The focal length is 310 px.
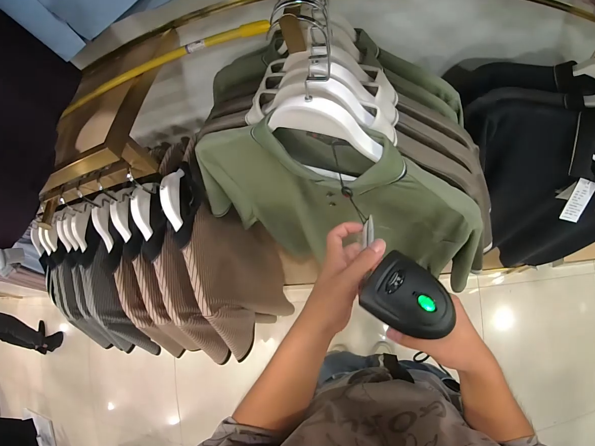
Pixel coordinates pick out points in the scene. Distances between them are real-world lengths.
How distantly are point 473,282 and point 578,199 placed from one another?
1044 millimetres

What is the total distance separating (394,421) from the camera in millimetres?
301

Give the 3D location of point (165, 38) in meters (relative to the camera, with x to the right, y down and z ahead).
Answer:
(-0.255, -0.352, 0.470)

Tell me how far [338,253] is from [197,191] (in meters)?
0.37

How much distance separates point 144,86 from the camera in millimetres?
407

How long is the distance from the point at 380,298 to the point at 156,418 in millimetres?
1929

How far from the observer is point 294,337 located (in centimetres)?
33.6

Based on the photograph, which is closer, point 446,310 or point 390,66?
point 446,310

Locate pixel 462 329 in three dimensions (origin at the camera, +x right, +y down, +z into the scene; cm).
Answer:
(16.6, 10.6, 26.9)

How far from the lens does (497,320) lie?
1.26 meters

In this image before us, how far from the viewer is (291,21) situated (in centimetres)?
20.0

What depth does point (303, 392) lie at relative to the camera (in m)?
0.34

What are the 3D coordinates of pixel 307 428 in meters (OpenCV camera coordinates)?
(0.005, 0.221, 0.283)

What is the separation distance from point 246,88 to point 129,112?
0.19m

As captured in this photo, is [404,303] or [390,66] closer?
[404,303]

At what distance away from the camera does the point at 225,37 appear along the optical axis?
0.37 metres

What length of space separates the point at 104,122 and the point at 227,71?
25.0 centimetres

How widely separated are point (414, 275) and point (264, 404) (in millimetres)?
237

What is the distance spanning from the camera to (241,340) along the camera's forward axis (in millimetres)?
684

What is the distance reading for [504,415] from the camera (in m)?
0.25
